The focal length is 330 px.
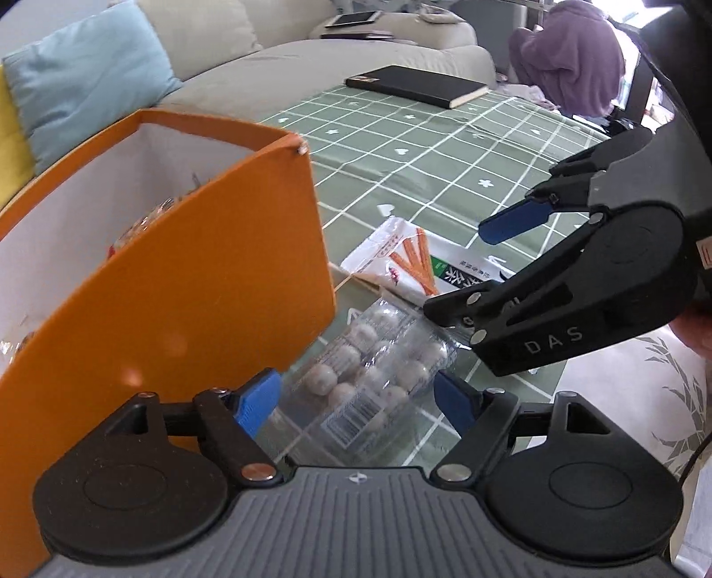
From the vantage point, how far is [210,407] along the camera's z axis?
0.09 metres

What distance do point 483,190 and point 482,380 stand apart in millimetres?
182

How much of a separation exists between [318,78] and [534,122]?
0.40 metres

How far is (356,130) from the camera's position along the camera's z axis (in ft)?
1.19

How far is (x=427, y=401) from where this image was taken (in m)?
0.16

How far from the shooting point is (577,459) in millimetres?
55

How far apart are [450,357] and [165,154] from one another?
0.26 m

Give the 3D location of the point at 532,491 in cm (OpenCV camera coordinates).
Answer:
(3.3, 3.7, 4.9)

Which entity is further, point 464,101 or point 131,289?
point 464,101

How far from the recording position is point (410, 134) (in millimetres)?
347

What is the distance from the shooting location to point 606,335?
0.08 metres

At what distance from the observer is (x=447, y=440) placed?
0.490 ft

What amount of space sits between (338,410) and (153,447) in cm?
9.1

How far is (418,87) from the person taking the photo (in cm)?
43.4

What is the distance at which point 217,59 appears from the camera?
73.7 centimetres

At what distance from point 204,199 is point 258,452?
0.07 meters

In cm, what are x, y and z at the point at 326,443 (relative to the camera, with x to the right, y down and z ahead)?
(-1.5, 7.0, 14.8)

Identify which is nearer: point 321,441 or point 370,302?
point 321,441

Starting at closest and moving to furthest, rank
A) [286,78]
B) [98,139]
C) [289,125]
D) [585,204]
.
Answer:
[585,204]
[98,139]
[289,125]
[286,78]

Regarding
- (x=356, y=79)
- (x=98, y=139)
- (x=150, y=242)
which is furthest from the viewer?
(x=356, y=79)

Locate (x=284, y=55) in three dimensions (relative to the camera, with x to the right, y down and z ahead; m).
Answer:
(-0.188, -0.619, 0.673)

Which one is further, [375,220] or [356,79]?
[356,79]

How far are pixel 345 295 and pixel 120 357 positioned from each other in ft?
0.47
